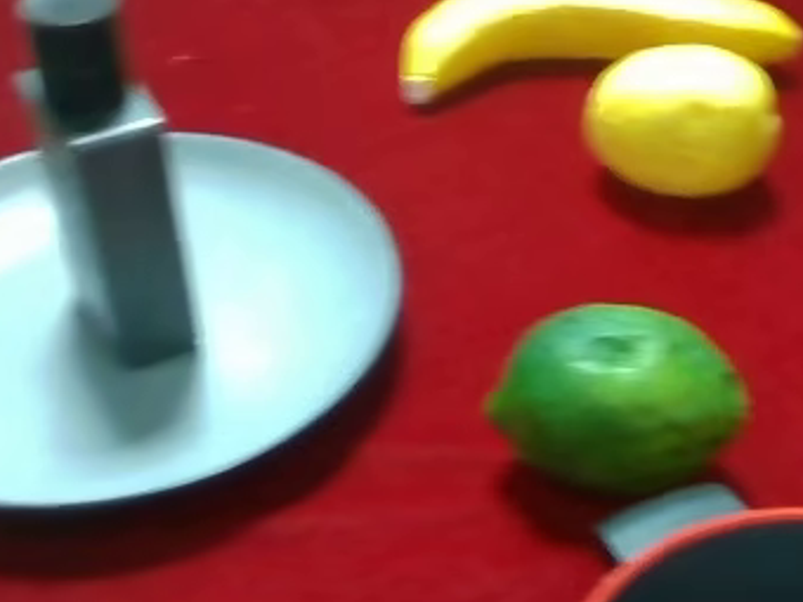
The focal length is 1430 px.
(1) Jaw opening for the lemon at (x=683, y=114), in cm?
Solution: It measures about 8.6 cm.
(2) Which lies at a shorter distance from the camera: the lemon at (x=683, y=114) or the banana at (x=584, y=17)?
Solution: That's the lemon.
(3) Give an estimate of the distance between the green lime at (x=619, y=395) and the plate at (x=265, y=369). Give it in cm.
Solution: It's about 14.9 cm.
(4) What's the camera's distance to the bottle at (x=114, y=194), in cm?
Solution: About 48.9 cm from the camera.
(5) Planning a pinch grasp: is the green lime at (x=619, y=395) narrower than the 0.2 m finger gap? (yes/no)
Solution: yes
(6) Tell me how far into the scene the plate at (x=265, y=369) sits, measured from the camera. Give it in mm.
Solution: 547 mm or so.
